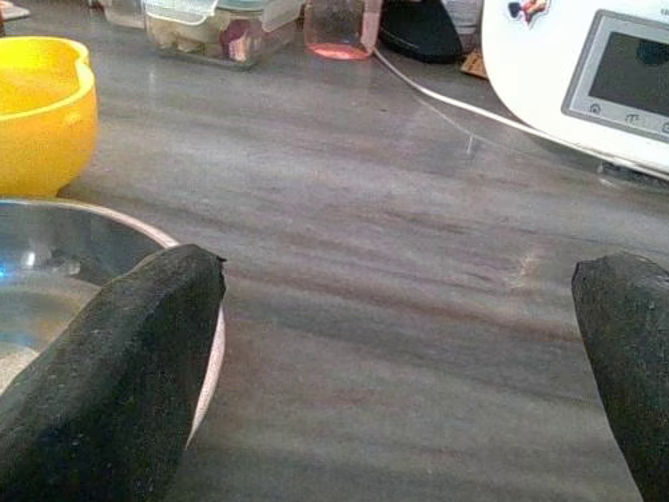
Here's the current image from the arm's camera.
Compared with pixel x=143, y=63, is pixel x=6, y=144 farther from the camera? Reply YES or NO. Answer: NO
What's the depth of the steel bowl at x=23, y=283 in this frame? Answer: 20.4 cm
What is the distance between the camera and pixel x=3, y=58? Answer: 27.8 cm
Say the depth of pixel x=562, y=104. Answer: 37.3 cm
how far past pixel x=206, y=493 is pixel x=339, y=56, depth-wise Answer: 37.4 cm
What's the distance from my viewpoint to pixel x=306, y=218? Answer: 28.4 cm
